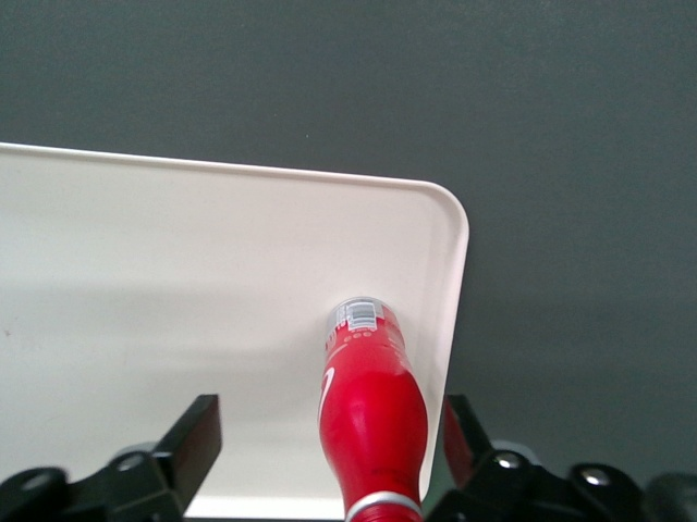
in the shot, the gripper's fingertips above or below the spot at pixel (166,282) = below
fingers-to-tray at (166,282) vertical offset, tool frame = up 1 inch
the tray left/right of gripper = left
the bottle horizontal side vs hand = right
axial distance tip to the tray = 5 inches
